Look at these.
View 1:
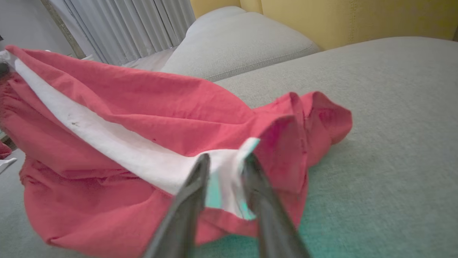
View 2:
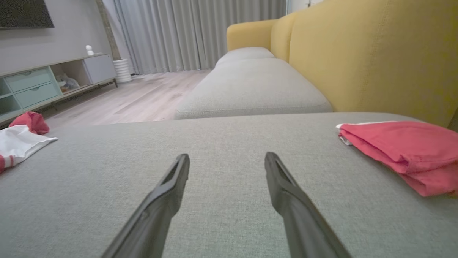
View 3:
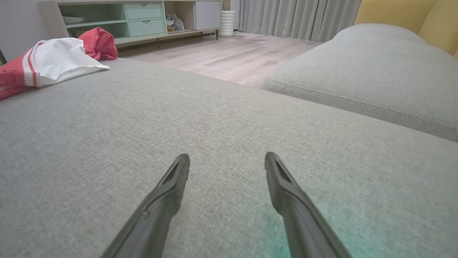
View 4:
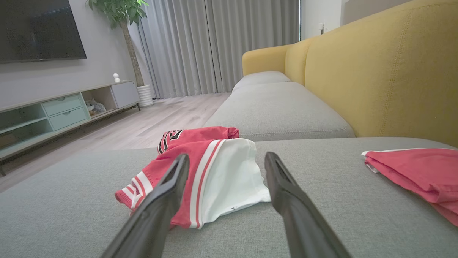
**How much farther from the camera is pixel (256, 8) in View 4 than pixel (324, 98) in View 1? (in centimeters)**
313.4 cm

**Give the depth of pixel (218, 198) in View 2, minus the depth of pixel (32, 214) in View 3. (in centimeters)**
12.5 cm

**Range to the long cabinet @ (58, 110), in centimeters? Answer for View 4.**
182.0 cm

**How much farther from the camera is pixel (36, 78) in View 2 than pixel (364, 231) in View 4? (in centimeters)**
152.5 cm

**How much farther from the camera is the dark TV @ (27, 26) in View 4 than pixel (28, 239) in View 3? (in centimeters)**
170.3 cm

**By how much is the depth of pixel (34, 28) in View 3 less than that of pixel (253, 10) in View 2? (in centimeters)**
170.1 cm

